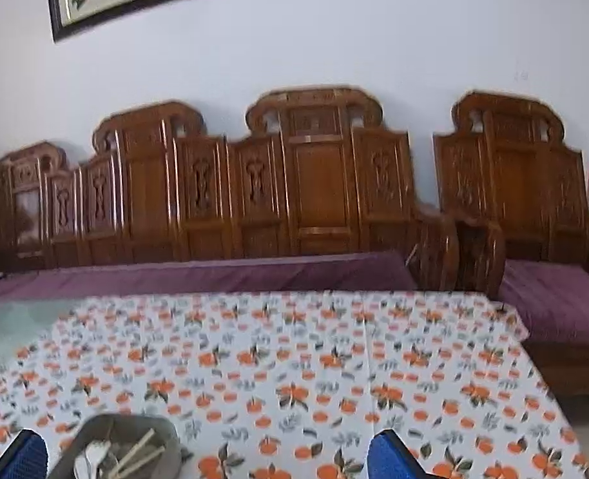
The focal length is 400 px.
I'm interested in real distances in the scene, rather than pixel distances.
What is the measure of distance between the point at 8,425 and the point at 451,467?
633 millimetres

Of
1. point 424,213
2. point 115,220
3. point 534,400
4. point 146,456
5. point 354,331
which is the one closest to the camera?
point 146,456

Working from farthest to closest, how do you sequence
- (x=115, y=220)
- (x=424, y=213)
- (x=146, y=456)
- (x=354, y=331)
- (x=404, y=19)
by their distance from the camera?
(x=115, y=220) > (x=404, y=19) > (x=424, y=213) > (x=354, y=331) > (x=146, y=456)

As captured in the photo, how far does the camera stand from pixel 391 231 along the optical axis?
1.469 metres

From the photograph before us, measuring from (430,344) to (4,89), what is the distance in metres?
2.233

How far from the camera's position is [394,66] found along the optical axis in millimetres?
1457

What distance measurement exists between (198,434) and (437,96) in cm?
148.8

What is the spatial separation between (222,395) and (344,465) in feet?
0.716

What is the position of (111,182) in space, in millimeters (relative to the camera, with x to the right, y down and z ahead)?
(-783, -280, 1613)

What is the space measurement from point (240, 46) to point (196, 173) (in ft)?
1.873

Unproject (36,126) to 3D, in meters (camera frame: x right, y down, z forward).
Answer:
(-1.240, -0.645, 1.653)

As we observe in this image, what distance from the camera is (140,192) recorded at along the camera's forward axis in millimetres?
1598

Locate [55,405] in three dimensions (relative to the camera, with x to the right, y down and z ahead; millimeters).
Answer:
(-371, 252, 499)

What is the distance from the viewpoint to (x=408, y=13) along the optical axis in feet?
4.570

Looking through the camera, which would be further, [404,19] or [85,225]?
[85,225]

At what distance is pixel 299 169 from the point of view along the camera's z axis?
1.520 meters

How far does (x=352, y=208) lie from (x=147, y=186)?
837 millimetres

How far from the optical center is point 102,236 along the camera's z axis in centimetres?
162.0

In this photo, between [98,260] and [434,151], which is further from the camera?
[98,260]

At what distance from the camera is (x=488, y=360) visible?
23.49 inches

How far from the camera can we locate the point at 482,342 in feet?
2.127

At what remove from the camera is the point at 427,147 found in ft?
4.945

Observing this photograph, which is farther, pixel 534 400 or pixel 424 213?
pixel 424 213
